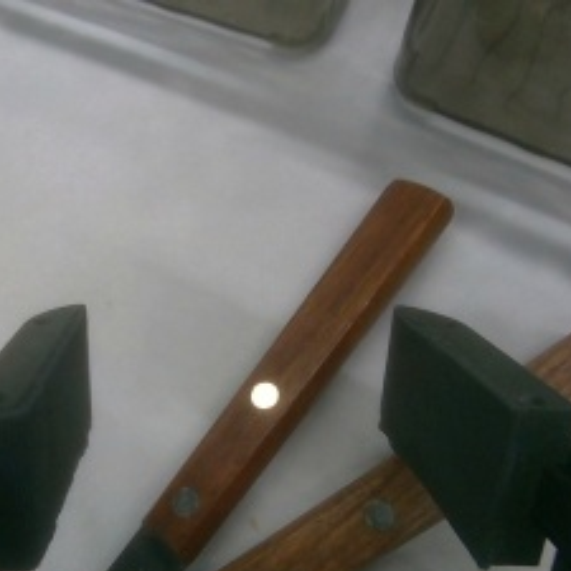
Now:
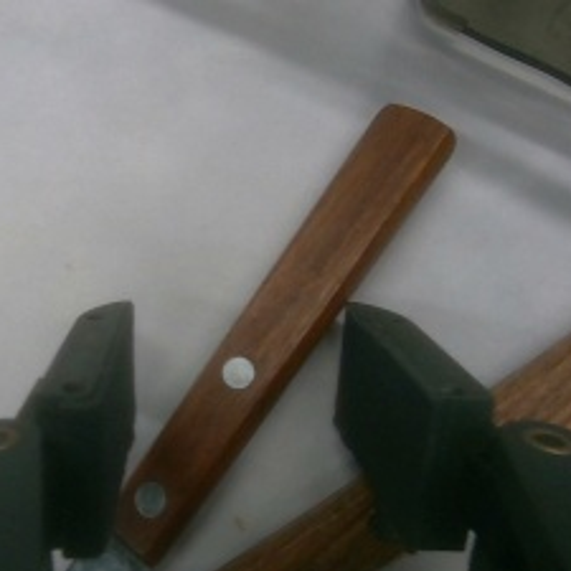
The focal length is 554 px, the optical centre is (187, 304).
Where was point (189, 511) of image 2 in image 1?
[221, 511]
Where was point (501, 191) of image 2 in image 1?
[476, 238]
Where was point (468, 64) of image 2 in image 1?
[442, 136]
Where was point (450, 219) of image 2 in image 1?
[435, 262]
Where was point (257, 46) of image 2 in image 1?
[267, 128]
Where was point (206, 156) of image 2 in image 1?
[228, 217]
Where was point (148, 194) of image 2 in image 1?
[180, 249]
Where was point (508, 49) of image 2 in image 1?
[474, 123]
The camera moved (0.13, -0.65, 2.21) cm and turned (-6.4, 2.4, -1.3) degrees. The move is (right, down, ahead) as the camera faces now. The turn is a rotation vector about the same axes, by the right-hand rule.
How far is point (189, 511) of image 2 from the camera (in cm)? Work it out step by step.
Match in image 1: (221, 511)
Lens distortion: small
Without the rotation = (221, 511) rotated by (6.4, -2.4, 1.3) degrees = (193, 443)
Parallax in y = 443 - 511 = -68 px
Pixels from centre = 443 - 304 = 139 px
Depth = (focal length · move down - pixels from centre · move ahead) / parallax = (554 · (-0.65) - 139 · 2.21) / (-68) = (-360.1 - 307.19) / (-68) = -667.29 / (-68) = 9.8 cm
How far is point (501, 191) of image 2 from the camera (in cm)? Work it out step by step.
Match in image 1: (476, 238)
Lens distortion: small
Without the rotation = (476, 238) rotated by (6.4, -2.4, 1.3) degrees = (454, 183)
Parallax in x = 454 - 501 = -47 px
Pixels from centre = 454 - 187 = 267 px
Depth = (focal length · move right - pixels from centre · move ahead) / parallax = (554 · 0.13 - 267 · 2.21) / (-47) = (72.02 - 590.07) / (-47) = -518.05 / (-47) = 11.0 cm
